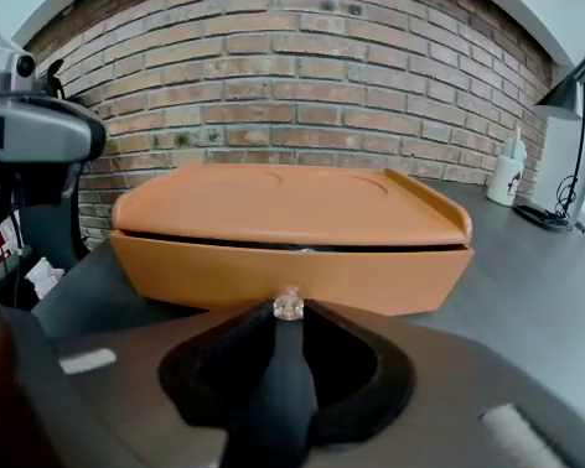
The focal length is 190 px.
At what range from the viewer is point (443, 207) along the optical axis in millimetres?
125

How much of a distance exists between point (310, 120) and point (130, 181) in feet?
2.016

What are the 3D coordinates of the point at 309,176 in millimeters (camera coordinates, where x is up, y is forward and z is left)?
(60, 188, -18)

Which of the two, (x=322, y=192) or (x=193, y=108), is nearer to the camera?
(x=322, y=192)

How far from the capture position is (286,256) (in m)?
0.119

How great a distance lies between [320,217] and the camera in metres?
0.118

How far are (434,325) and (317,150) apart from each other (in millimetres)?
462

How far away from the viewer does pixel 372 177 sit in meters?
0.198

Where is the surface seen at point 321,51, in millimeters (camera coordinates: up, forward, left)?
(446, 334, -77)

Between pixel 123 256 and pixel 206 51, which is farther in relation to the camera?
pixel 206 51

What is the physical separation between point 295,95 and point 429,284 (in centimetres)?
48.0

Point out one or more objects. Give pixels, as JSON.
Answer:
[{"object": "small clear knob", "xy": [289, 303]}, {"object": "desk lamp", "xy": [580, 94]}, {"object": "white cup", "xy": [508, 170]}]

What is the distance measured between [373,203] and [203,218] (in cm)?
12.7

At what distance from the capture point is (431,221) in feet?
0.387

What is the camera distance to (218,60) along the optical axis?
0.335m

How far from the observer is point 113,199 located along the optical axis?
1.735ft

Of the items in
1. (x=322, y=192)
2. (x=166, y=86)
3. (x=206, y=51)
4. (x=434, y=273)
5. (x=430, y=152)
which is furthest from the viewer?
(x=430, y=152)

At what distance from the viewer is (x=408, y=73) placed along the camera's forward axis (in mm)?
355
